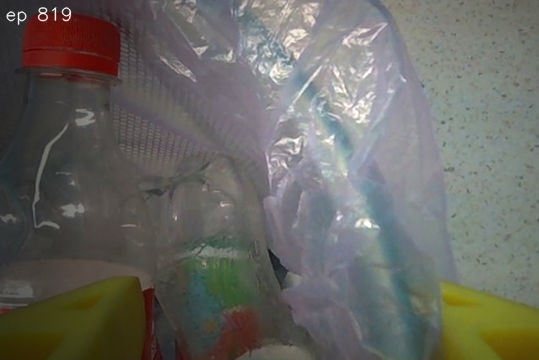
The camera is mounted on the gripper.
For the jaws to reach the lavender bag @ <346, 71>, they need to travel 1.3 cm to the right, 4.1 cm up and 1.1 cm forward.
